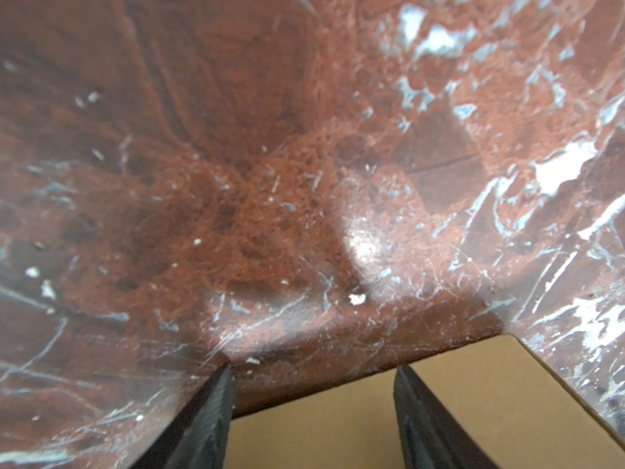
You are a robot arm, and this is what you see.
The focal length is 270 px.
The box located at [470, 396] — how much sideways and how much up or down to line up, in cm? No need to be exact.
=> right by 6 cm / down by 1 cm
